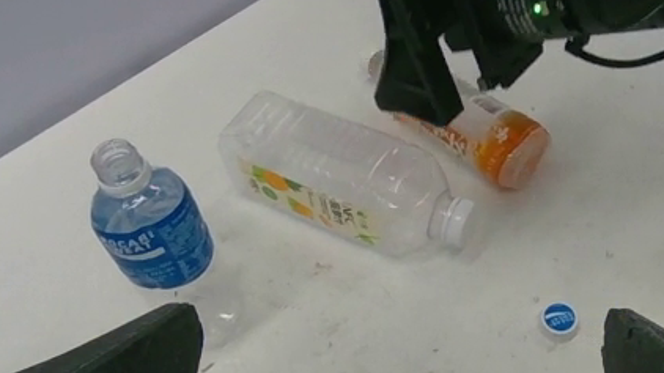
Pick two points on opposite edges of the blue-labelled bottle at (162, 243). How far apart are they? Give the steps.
Actual size ~ 6.3 cm
Endpoints: (123, 271), (200, 216)
Size in pixels = sqrt((200 - 123)**2 + (271 - 216)**2) = 95 px
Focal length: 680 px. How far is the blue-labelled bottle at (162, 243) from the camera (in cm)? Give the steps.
Distance from the camera = focal length * actual size / size in pixels = 680 * 6.3 / 95 = 45.1 cm
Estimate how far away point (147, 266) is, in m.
0.451
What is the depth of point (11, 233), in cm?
63.9
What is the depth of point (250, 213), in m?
0.636
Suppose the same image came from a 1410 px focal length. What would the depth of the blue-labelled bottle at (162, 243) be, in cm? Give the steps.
Distance from the camera = focal length * actual size / size in pixels = 1410 * 6.3 / 95 = 93.5 cm
